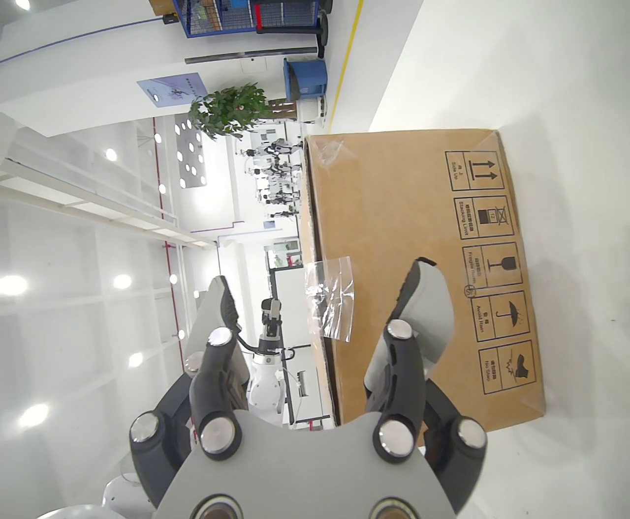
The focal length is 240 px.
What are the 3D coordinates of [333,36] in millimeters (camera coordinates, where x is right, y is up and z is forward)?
(328, 2742, 2612)

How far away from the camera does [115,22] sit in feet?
8.988

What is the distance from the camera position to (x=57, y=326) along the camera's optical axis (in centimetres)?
431.1

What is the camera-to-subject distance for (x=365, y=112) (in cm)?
203.0

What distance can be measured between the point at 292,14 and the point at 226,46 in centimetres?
92.8

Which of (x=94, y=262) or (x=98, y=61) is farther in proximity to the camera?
(x=94, y=262)

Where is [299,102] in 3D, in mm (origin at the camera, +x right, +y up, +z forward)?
(-89, 2385, 3337)

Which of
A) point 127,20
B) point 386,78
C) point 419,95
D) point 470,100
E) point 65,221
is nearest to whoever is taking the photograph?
point 470,100

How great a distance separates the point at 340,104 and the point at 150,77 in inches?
99.77

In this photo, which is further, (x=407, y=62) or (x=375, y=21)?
(x=375, y=21)

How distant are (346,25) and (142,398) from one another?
7887 mm

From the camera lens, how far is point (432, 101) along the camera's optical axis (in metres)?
0.265

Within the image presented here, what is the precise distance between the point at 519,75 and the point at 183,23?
3.934 metres

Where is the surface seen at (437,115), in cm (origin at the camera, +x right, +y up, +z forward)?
(15.1, 17.6, 26.1)

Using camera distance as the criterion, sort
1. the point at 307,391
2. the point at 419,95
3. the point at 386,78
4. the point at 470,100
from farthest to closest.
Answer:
the point at 386,78 > the point at 307,391 > the point at 419,95 > the point at 470,100

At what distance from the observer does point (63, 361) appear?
4288mm

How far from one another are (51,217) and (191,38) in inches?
171.19

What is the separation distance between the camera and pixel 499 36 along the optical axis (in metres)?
0.165

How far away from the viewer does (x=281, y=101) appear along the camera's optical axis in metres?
3.388

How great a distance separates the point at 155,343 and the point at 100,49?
6.310 m

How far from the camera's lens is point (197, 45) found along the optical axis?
9.263 feet

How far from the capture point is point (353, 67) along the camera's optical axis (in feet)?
7.042

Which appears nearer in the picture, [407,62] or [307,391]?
[407,62]
